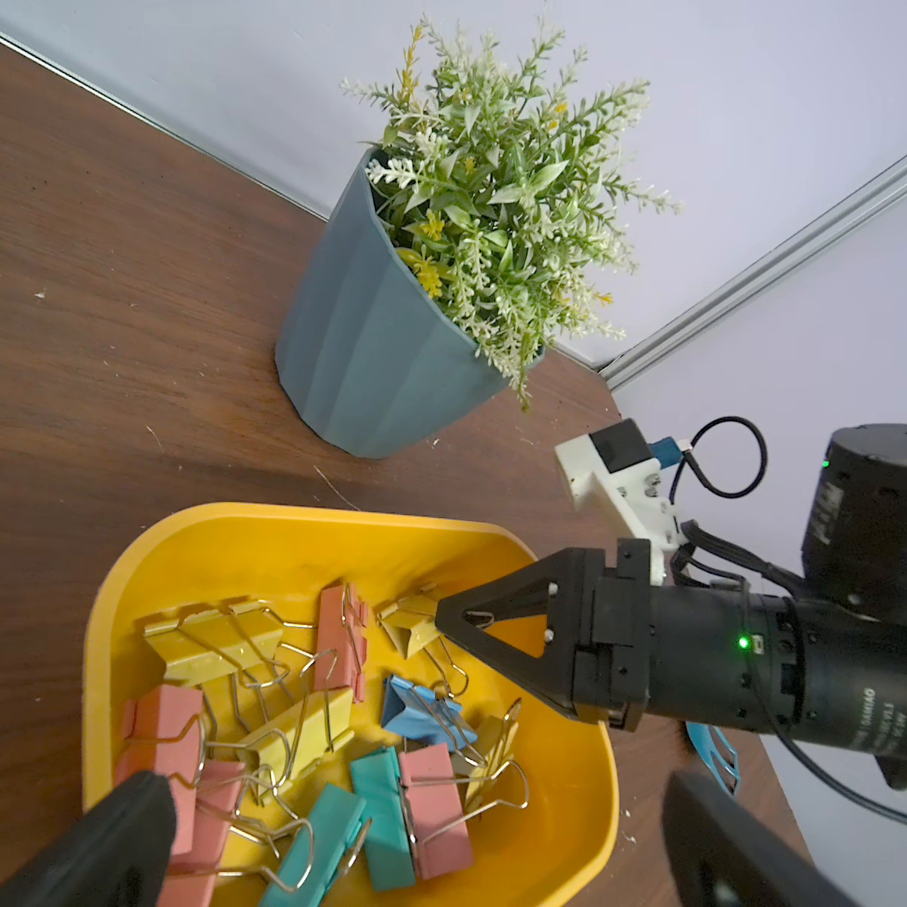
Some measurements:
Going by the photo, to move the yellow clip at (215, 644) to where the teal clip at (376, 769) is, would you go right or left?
right
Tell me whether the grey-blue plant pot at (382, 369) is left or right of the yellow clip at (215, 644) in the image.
right
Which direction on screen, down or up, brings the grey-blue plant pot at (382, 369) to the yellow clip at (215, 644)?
down
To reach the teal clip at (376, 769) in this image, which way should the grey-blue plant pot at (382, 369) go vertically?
down
